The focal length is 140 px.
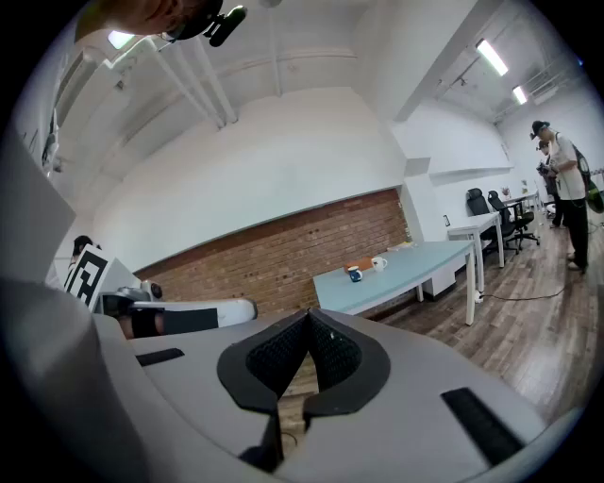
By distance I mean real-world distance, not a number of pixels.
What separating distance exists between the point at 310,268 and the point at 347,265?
1.410ft

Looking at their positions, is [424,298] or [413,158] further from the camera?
[424,298]

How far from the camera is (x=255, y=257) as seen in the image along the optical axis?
1.41 m

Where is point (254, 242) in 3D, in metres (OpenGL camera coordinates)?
(-0.535, -0.020, -1.416)

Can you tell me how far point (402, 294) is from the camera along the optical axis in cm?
148.5

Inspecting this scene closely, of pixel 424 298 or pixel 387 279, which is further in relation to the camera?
pixel 424 298

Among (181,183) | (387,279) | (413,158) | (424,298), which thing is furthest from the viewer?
(424,298)

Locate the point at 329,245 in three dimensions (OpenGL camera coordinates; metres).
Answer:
(0.238, -0.049, -1.433)

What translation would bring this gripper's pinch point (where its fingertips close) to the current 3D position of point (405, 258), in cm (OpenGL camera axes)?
(79.3, -8.3, -89.3)

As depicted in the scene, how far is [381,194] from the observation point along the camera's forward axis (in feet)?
4.84

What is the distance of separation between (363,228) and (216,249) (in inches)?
63.07

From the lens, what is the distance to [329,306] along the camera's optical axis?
681mm

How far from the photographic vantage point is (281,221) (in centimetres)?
143.2

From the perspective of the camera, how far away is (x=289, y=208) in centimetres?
130.2

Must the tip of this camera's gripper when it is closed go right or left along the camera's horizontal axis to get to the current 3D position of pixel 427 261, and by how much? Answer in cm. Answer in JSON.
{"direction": "right", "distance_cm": 78.4}

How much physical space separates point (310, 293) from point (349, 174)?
1.27 metres

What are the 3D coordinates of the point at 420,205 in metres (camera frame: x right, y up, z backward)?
(1.238, 0.389, -1.285)

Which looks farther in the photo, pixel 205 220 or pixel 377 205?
pixel 377 205

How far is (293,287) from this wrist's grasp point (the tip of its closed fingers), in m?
1.37

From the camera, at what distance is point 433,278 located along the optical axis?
1.27 metres

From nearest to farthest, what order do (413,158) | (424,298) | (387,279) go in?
(387,279)
(413,158)
(424,298)

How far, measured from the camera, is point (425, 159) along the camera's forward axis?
1165mm

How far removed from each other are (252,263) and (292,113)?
1.79 meters

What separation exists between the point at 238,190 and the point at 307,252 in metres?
0.93

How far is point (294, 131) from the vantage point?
4.409 ft

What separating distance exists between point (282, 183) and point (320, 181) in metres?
0.37

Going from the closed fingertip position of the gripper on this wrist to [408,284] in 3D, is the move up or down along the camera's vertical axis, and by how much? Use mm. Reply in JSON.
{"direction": "down", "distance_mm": 178}
